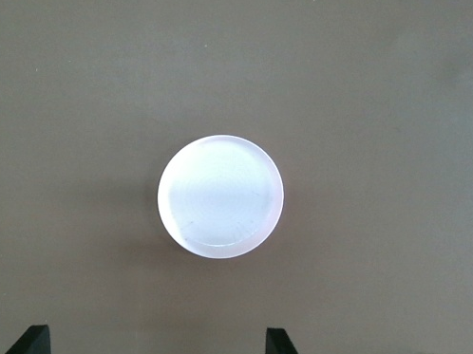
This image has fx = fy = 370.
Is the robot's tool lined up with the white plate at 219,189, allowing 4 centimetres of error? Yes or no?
no
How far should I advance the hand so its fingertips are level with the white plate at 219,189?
The along-axis distance from the fingertips to the white plate at 219,189 works out to 39.5 centimetres.
